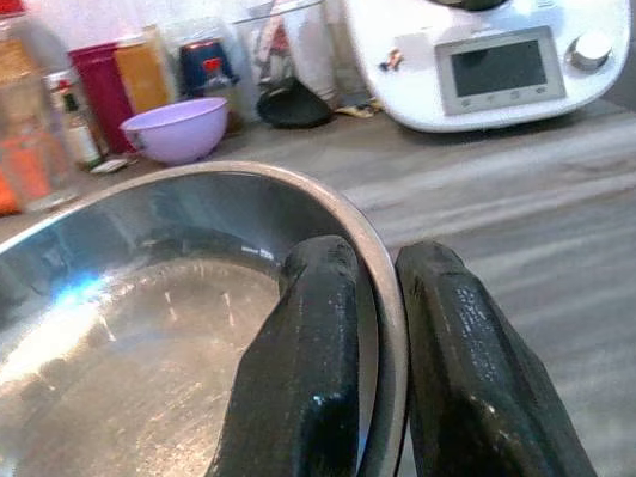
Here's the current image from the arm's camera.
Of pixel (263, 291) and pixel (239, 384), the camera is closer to pixel (239, 384).
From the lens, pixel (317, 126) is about 67.8 cm away.
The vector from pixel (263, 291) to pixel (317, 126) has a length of 54.3 cm.
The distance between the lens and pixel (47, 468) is 14.5 cm.
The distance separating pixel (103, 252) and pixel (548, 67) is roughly 46.5 cm.
